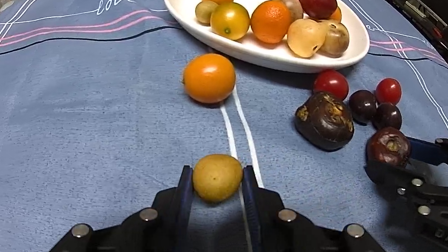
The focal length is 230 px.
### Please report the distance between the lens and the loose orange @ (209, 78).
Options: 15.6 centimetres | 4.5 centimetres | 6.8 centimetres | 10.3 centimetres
15.6 centimetres

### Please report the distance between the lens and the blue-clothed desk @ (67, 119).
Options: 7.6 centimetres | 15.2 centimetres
15.2 centimetres

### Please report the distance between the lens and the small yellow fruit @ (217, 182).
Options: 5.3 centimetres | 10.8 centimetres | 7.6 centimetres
10.8 centimetres

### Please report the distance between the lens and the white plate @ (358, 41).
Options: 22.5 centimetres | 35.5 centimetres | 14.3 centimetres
22.5 centimetres

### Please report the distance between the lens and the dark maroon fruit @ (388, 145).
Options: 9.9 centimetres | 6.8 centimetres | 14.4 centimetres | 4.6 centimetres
14.4 centimetres

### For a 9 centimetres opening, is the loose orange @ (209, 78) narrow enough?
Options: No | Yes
Yes

